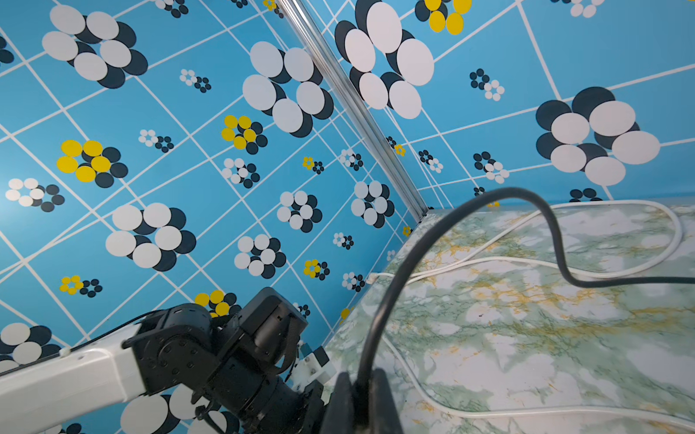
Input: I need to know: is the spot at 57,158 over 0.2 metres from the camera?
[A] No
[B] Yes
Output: [B] Yes
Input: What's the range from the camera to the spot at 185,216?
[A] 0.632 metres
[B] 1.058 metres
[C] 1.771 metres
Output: [A] 0.632 metres
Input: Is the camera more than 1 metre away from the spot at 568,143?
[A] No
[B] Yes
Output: [A] No
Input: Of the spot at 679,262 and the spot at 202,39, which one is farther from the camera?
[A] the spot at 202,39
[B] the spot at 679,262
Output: [A] the spot at 202,39
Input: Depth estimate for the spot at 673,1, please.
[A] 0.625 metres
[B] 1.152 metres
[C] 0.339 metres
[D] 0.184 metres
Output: [C] 0.339 metres
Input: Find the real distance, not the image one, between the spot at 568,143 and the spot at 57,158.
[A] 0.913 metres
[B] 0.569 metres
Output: [A] 0.913 metres
